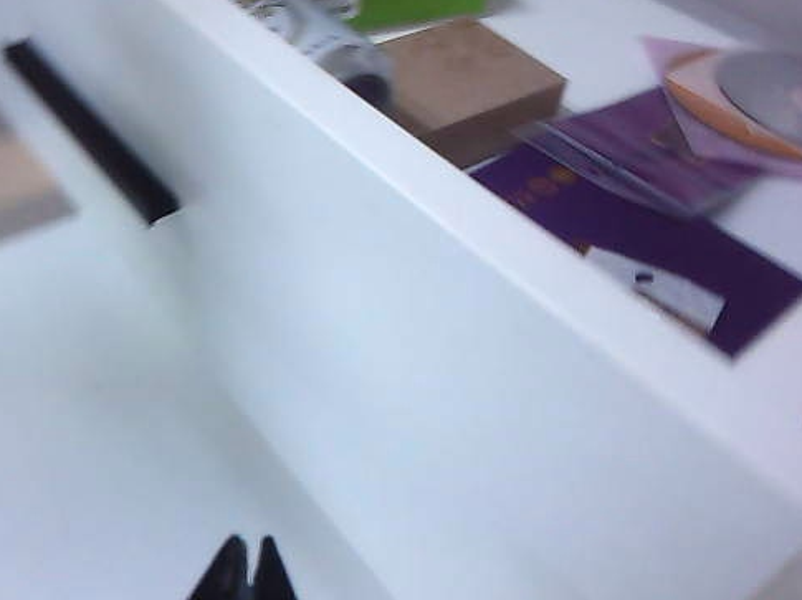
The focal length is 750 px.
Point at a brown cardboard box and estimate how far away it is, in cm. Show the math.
Location: (467, 86)
Edges: (389, 41), (517, 126)
Span in the image = √((517 − 389)² + (126 − 41)²) = 154 px
Actual span ≈ 8.9 cm
Depth = focal length × actual span / span in the image = 750 × 8.9 / 154 = 43.3 cm
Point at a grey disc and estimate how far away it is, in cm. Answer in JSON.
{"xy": [787, 91], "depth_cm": 45.4}
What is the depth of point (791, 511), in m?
0.134
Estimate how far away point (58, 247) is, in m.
0.580
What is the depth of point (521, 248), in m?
0.171
